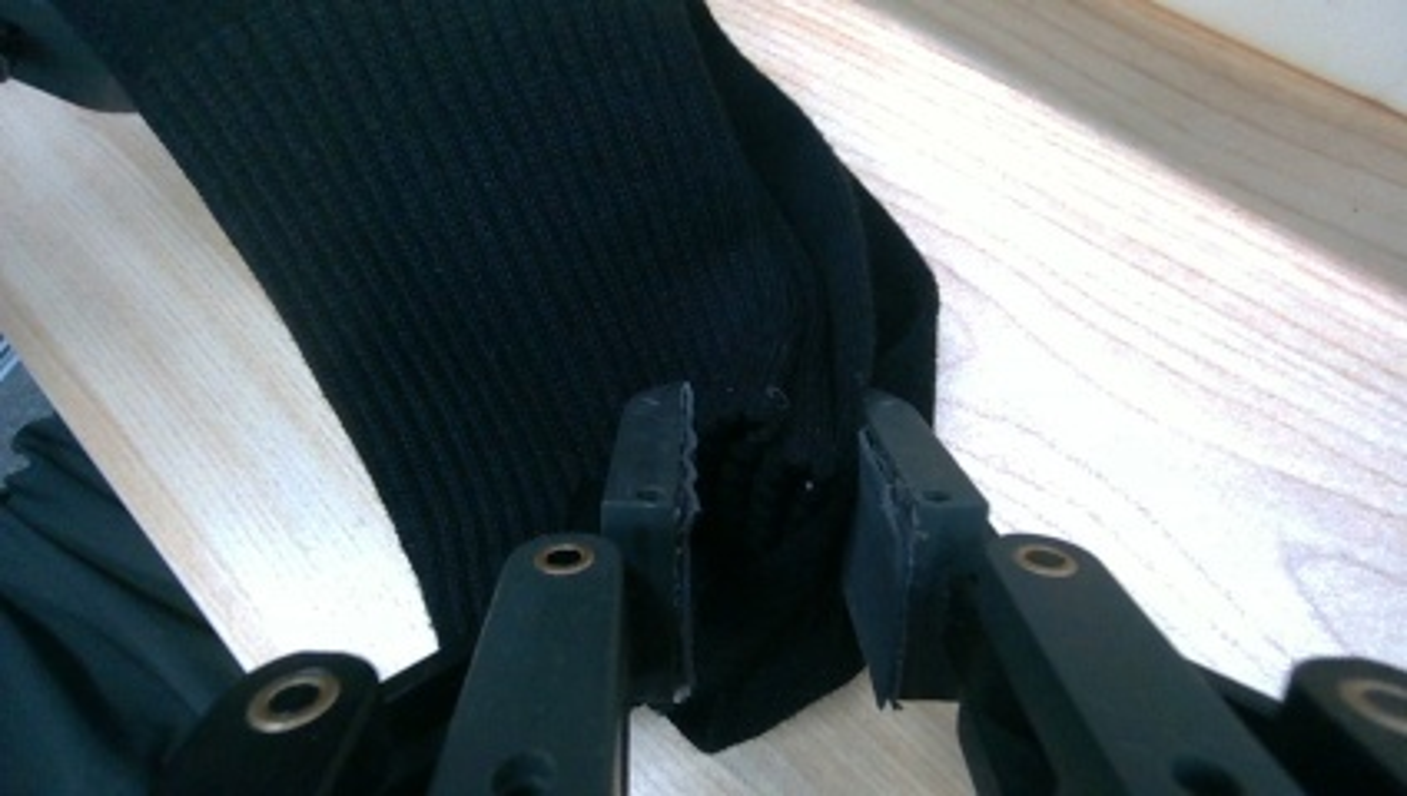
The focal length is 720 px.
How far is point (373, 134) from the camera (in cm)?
8.5
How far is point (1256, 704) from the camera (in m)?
0.056
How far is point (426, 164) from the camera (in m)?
0.087
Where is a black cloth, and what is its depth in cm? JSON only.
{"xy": [549, 223], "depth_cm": 9.2}
